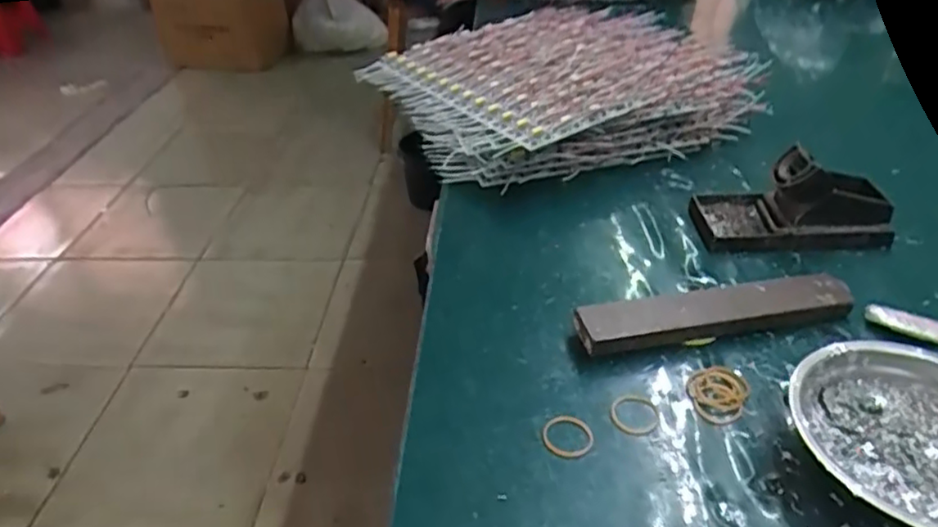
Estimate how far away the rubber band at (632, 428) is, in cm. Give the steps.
Endpoints: (609, 415), (659, 415)
True size ≈ 3.1 cm
Size in the image = 659 − 609 = 50 px
Focal length ≈ 650 px
Depth = focal length × true size ÷ size in the image = 650 × 3.1 ÷ 50 = 40.3 cm
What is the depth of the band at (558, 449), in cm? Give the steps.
Endpoints: (541, 437), (594, 437)
True size ≈ 3.2 cm
Size in the image = 594 − 541 = 53 px
Depth = focal length × true size ÷ size in the image = 650 × 3.2 ÷ 53 = 39.2 cm
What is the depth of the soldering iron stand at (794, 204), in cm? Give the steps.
Endpoints: (689, 211), (893, 206)
True size ≈ 17.2 cm
Size in the image = √((893 − 689)² + (211 − 206)²) = 204 px
Depth = focal length × true size ÷ size in the image = 650 × 17.2 ÷ 204 = 54.8 cm
